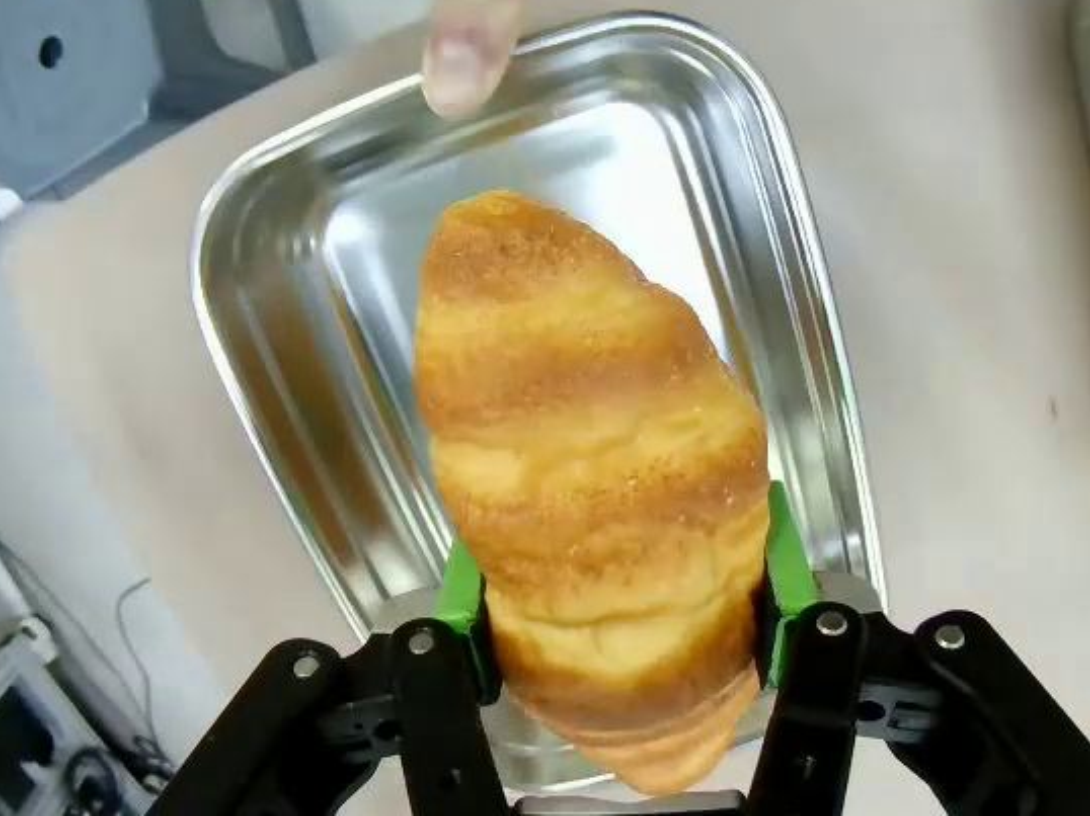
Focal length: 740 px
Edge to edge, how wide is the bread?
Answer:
2.1 inches
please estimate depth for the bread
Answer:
4.4 inches
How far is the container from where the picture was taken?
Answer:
7.6 inches
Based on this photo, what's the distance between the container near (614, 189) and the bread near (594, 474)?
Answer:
4.0 inches
